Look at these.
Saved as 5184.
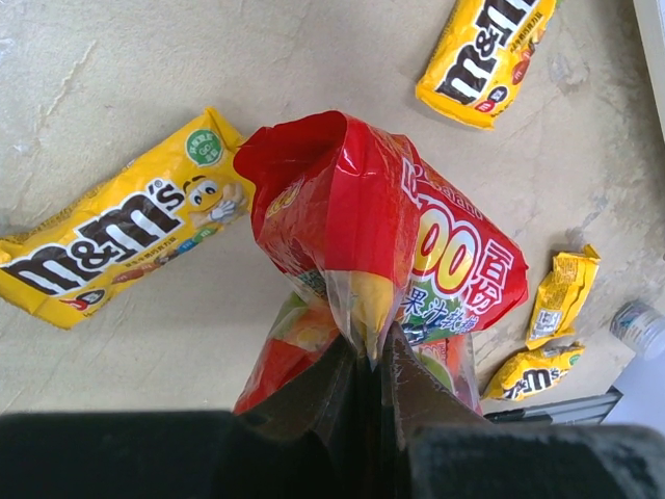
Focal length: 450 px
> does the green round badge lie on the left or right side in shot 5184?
Left.
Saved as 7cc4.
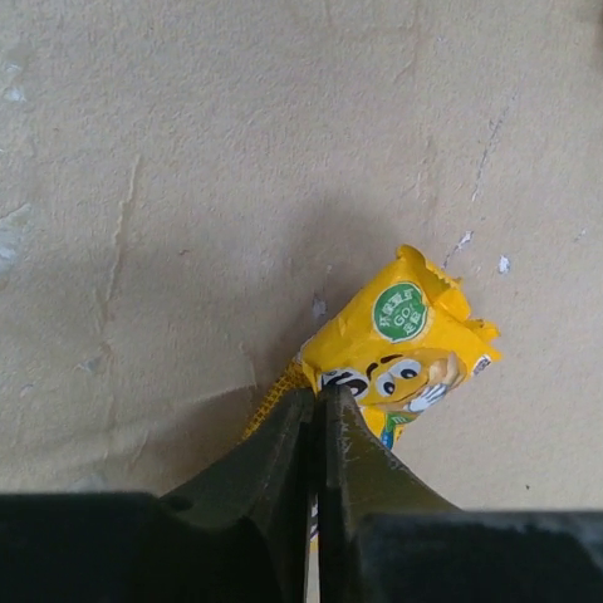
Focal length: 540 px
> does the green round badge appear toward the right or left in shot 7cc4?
Right.
